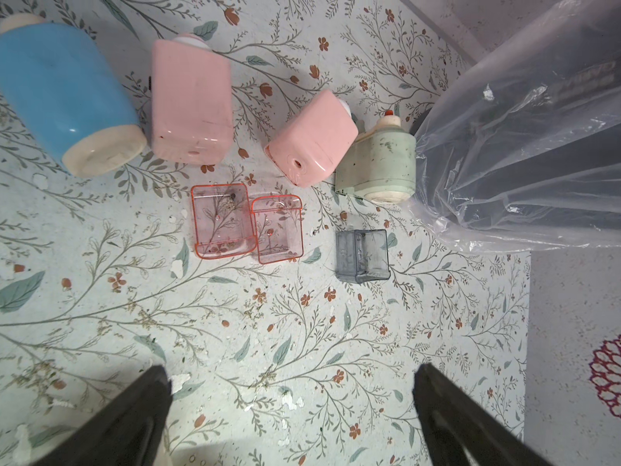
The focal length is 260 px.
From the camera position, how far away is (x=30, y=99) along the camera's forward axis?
0.126m

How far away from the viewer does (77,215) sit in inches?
7.69

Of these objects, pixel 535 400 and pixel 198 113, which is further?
pixel 535 400

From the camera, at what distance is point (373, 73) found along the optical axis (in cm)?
35.5

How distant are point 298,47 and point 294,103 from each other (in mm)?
63

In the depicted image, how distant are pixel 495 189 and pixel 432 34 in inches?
11.28

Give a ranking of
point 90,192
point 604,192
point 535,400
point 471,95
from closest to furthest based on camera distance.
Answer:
point 90,192, point 604,192, point 471,95, point 535,400

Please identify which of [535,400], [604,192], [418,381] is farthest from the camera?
[535,400]

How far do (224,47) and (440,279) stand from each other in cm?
41.1

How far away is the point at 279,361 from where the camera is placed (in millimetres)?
276

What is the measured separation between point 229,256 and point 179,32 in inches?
7.95

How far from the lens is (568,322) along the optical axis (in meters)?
0.591

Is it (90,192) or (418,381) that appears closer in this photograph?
(418,381)

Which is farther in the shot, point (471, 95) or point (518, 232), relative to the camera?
point (518, 232)

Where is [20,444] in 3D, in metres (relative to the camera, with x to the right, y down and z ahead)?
(-0.207, 0.142, 0.176)

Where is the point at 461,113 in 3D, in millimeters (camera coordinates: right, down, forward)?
(157, -117, 280)

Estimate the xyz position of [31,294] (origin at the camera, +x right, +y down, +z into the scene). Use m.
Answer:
(-0.204, 0.043, 0.181)

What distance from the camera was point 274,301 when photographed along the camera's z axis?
276 mm

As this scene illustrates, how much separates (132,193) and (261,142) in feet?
0.419

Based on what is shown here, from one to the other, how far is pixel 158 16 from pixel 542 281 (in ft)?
2.678

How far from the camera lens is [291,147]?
0.218 m

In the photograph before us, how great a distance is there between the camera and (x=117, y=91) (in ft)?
0.499

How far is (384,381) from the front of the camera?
0.353 meters
